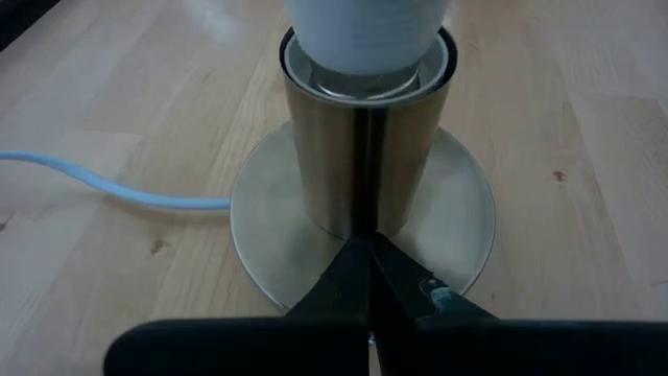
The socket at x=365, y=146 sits 3.3 inches from the camera.
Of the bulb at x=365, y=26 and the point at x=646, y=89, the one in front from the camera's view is the bulb at x=365, y=26.
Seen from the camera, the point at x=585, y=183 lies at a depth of 5.8 inches.
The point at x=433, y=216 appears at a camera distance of 5.2 inches.
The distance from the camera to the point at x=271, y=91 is 7.3 inches.
